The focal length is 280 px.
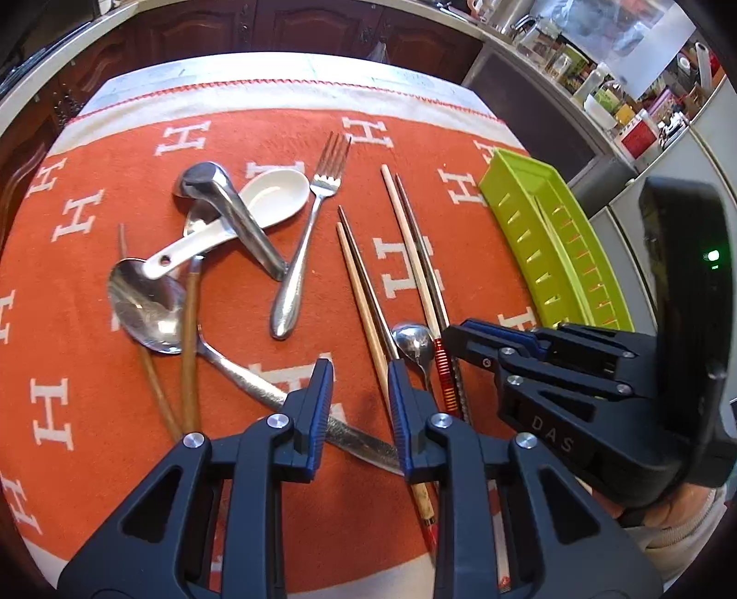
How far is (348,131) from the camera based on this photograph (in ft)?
0.776

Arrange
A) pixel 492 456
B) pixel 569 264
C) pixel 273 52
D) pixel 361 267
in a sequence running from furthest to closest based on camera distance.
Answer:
pixel 273 52 > pixel 569 264 > pixel 361 267 > pixel 492 456

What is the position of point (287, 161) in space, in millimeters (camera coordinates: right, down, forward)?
(-57, -101, 202)

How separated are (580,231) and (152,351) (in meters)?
0.392

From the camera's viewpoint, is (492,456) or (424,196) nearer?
(492,456)

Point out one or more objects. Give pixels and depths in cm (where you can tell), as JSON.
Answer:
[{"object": "orange cloth", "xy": [93, 258]}, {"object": "bent steel utensil", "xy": [230, 216], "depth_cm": 15.0}, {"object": "large metal spoon", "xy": [143, 308], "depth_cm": 11.3}, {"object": "fork", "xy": [304, 240], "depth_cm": 17.2}, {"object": "white ceramic spoon", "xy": [267, 198], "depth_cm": 17.2}, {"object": "cluttered counter", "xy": [599, 92]}]

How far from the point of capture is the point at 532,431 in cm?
8.1

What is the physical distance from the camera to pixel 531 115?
1.911 ft

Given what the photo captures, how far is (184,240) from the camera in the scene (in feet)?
0.430

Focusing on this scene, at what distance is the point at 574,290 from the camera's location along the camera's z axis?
0.169 metres

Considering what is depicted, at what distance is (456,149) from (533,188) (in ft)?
0.356

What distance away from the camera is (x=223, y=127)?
0.660 ft

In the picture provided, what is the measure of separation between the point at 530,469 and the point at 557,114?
0.826 m

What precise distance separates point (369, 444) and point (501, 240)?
20.3 cm

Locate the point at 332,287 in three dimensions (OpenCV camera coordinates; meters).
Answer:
(-0.017, -0.001, 0.169)

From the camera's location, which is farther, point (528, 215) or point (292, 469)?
point (528, 215)

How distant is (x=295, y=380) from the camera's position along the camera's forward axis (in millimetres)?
141

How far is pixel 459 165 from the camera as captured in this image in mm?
266
